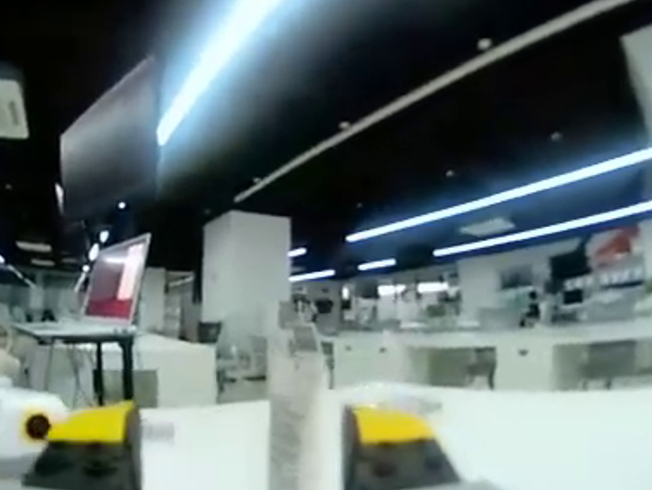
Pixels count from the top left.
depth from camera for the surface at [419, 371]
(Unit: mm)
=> 2742 millimetres.
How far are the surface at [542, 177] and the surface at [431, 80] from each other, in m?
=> 2.471 metres.
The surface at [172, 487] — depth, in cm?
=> 33.8 centimetres.
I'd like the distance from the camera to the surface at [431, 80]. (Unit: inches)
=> 101.5 inches.
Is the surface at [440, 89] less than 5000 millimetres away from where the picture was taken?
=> Yep.
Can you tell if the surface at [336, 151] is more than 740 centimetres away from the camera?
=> Nope.
